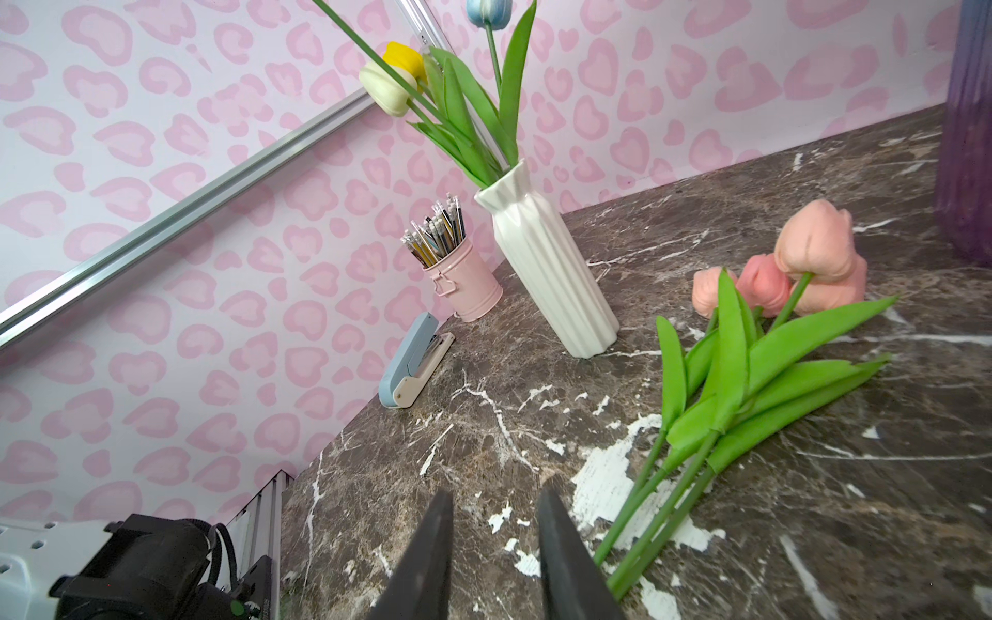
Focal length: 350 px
Q1. What would you say the width of the blue stapler at x=414, y=354 is, in m?
A1. 0.06 metres

Q2. Determine the distance from the pink pen cup at x=466, y=279 to the white ribbed vase at x=548, y=269. Give it in m.
A2. 0.28 metres

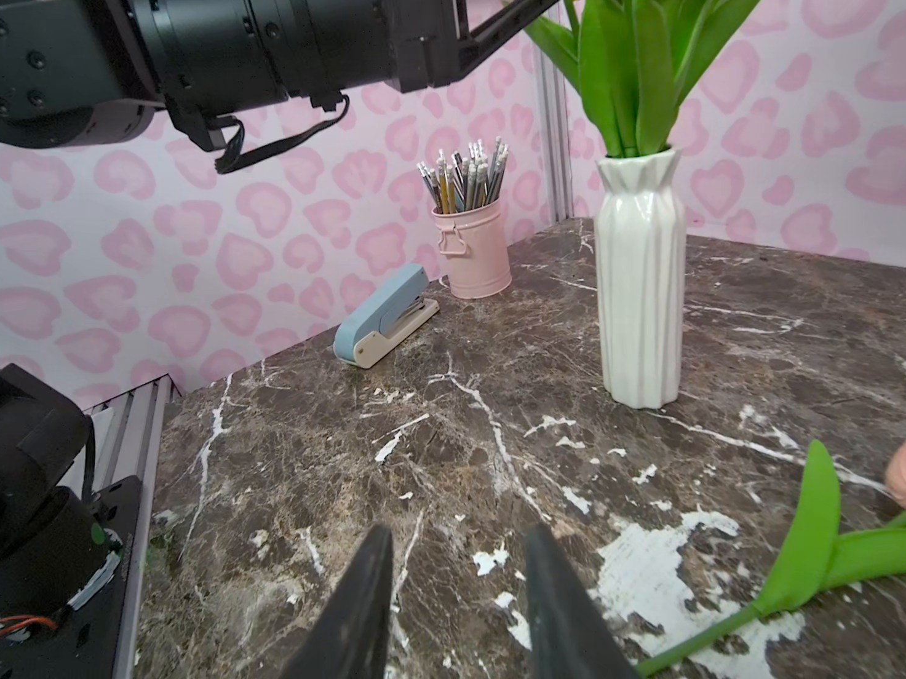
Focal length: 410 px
Q3. Determine the distance from the blue stapler at x=384, y=317 to the white ribbed vase at x=639, y=299. Give it in m.
A3. 0.29 metres

